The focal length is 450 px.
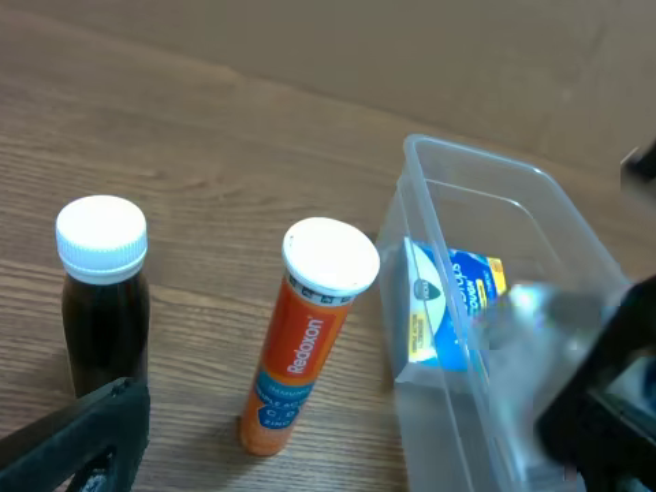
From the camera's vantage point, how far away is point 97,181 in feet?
1.145

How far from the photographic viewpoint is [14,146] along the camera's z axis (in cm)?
35.2

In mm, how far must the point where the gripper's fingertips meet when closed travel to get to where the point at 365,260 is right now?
65

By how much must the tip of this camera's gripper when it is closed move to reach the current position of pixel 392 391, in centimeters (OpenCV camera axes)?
(3.5, 5.8, 18.3)

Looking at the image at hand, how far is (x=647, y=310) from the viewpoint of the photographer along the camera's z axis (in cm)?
13.2

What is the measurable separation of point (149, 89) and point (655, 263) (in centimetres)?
60.6

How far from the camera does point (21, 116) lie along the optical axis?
14.97 inches

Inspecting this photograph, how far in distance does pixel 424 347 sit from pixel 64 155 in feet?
1.014

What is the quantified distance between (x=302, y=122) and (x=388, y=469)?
1.252 feet

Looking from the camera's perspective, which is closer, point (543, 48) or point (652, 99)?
point (543, 48)

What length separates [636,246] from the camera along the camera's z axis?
51.9 centimetres

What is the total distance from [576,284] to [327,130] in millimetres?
321

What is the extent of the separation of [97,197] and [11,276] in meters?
0.142

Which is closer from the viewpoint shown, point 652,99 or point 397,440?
point 397,440

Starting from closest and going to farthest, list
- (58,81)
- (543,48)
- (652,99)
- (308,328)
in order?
1. (308,328)
2. (58,81)
3. (543,48)
4. (652,99)

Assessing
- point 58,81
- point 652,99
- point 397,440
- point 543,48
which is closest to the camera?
point 397,440

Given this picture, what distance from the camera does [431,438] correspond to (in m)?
0.259

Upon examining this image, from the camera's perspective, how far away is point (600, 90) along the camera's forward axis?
23.08 inches

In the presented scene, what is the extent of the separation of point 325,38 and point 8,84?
0.332 meters

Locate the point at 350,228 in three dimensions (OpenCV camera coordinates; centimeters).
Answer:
(0.9, -0.6, 16.2)

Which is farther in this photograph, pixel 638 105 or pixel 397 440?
pixel 638 105

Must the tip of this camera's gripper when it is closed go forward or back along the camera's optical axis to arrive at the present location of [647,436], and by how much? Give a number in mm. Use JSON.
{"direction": "back", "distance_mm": 27}

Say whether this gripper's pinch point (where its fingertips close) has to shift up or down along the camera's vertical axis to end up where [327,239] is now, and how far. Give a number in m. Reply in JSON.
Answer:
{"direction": "up", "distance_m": 0.036}

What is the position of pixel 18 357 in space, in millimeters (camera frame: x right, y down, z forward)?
(-157, 57, 236)

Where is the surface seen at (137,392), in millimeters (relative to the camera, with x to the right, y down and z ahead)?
(-39, 30, 95)

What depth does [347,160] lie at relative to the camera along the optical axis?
1.562 ft

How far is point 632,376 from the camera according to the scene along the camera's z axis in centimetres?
13.7
